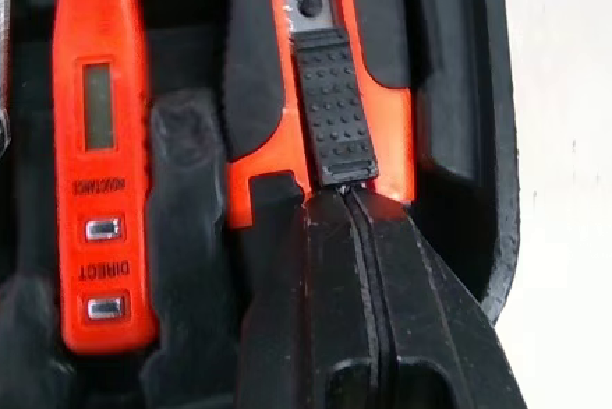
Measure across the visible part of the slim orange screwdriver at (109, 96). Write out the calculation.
Physical span ≈ 1.6 cm
Endpoints: (54, 98), (148, 95)
Apparent span = √((148 - 54)² + (98 - 95)²) = 94 px
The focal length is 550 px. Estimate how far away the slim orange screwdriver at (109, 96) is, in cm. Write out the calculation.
Distance from the camera = focal length × physical span / apparent span = 550 × 1.6 / 94 = 9.4 cm
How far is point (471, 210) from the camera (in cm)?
9.6
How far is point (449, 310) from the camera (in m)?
0.066
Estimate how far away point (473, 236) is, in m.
0.095
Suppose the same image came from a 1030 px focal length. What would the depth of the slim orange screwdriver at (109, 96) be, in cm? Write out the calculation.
Distance from the camera = focal length × physical span / apparent span = 1030 × 1.6 / 94 = 17.5 cm
